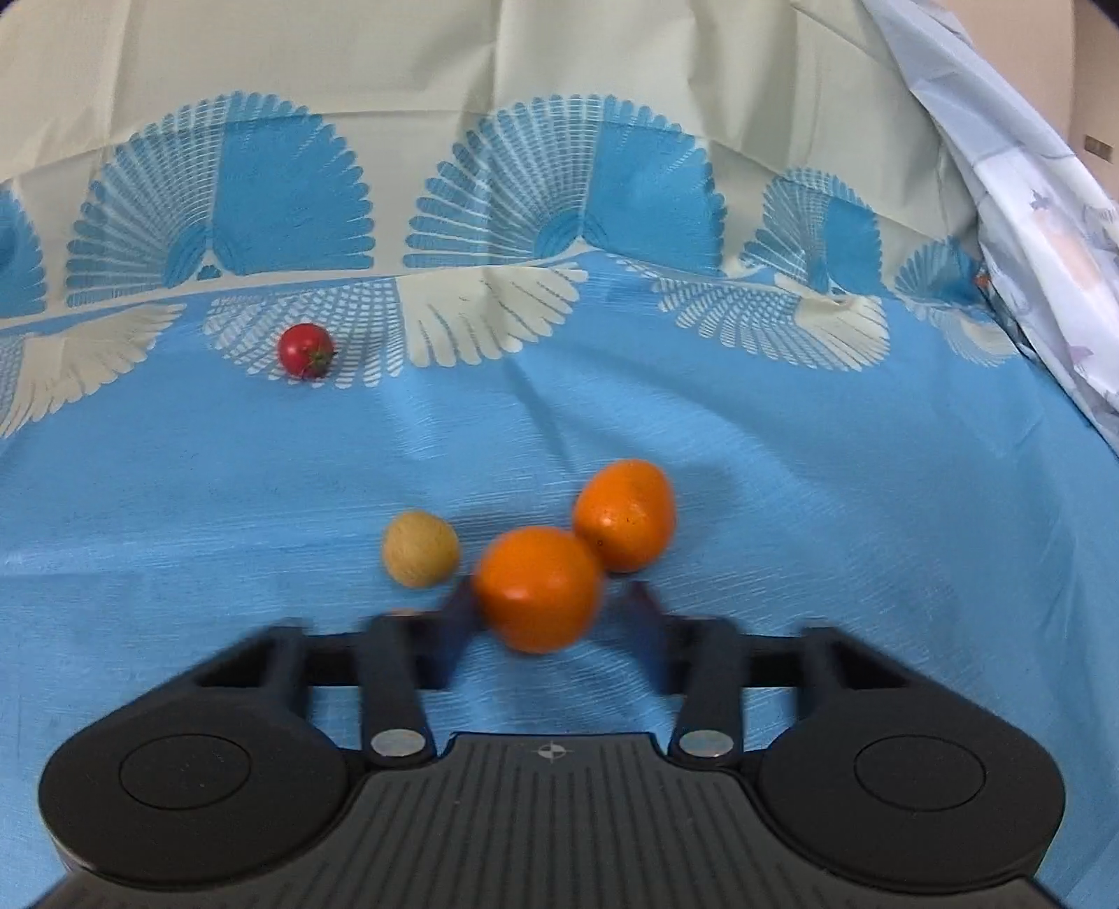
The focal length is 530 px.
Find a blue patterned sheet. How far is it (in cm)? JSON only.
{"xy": [868, 459], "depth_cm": 24.5}
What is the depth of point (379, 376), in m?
0.251
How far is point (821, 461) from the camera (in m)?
0.234
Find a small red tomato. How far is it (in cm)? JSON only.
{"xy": [305, 348], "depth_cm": 24.3}
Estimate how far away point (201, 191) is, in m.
0.289
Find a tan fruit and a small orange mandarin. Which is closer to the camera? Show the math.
Tan fruit: pixel (417, 544), depth ≈ 15.5 cm
Small orange mandarin: pixel (538, 579), depth ≈ 12.3 cm
Comparison: 12.3 < 15.5
Answer: small orange mandarin
